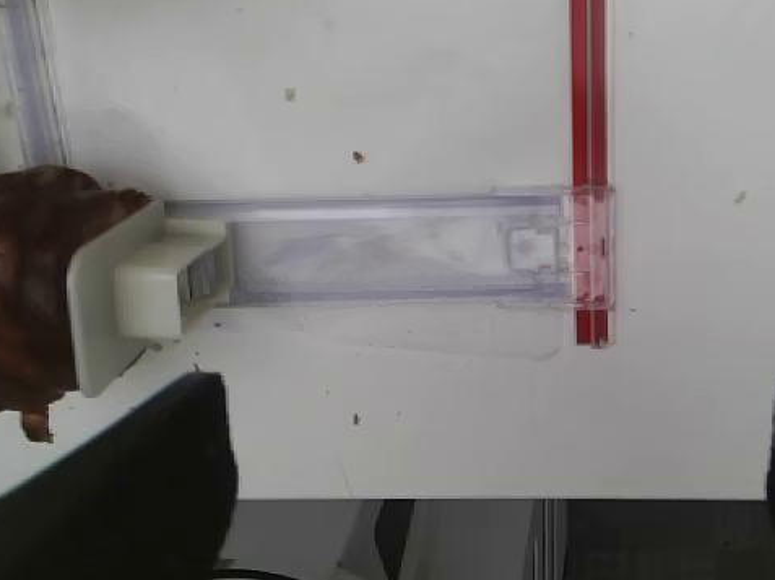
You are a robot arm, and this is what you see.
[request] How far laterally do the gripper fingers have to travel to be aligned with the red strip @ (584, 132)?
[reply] Something like 25 mm to the right.
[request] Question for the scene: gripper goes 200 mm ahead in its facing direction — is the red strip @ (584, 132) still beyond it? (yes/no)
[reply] No.
